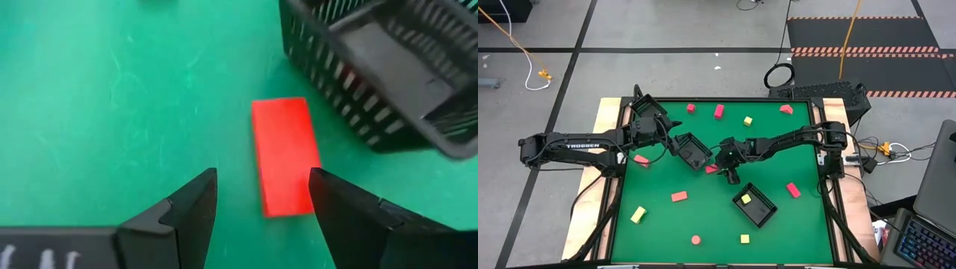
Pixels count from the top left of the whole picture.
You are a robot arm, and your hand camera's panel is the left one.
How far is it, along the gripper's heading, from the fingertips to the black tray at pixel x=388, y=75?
The black tray at pixel x=388, y=75: 6.2cm.
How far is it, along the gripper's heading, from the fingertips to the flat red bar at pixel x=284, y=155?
The flat red bar at pixel x=284, y=155: 1.3cm.
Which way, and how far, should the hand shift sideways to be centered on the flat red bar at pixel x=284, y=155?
Best guess: 1.1cm right.
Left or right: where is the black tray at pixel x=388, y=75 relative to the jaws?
Confirmed: right.
